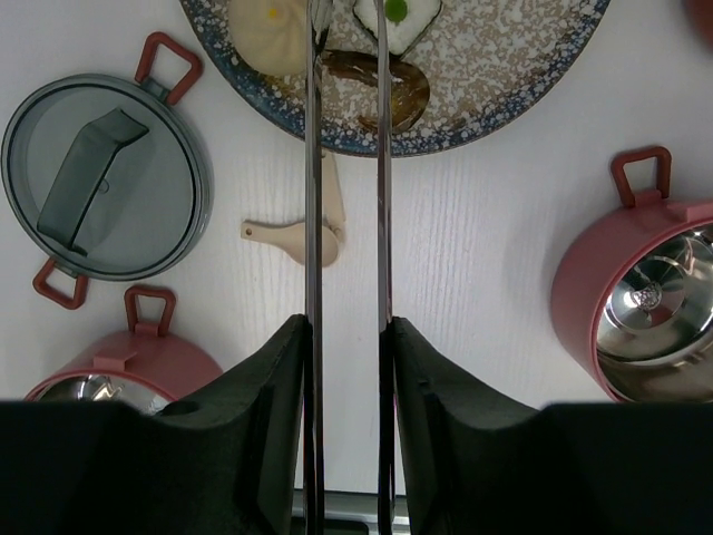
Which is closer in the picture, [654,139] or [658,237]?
[658,237]

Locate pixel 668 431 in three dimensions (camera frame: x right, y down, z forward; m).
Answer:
(0.023, 0.012, 0.032)

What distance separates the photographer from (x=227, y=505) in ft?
0.21

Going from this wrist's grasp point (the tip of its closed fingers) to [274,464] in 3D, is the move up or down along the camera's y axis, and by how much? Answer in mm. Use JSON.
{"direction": "down", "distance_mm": 20}

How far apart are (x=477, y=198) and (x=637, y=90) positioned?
12.7 centimetres

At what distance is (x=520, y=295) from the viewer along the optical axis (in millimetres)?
336

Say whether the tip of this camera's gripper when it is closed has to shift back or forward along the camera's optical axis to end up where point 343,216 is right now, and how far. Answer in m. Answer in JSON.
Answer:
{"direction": "forward", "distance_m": 0.171}

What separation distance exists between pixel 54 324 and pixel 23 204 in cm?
10.1

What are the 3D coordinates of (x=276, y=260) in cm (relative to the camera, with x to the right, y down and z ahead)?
(-6.2, -0.9, 33.2)

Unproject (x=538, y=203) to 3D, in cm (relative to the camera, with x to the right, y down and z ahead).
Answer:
(13.2, -5.0, 31.5)

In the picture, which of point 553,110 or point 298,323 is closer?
point 298,323

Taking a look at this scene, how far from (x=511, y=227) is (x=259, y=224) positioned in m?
0.19

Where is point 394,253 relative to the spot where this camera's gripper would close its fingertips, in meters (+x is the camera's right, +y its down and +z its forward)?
(0.030, -0.033, 0.179)

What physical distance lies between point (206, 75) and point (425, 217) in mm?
182

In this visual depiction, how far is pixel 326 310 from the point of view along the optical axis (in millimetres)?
343

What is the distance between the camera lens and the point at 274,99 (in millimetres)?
284

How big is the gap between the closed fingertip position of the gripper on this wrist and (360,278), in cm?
18.7

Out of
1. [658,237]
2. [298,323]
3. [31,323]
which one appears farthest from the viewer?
[31,323]

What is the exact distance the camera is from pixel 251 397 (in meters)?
0.08

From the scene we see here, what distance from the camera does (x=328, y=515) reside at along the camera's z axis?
40.0cm

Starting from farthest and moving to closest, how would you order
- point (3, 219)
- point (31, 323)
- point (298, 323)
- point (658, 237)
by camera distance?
point (31, 323), point (3, 219), point (658, 237), point (298, 323)

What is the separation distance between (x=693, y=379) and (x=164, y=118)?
1.393ft

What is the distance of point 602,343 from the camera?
0.34m

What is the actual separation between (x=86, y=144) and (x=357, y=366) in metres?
0.25

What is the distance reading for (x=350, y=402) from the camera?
0.37 meters

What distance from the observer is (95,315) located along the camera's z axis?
347 mm

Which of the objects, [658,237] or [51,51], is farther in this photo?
[51,51]
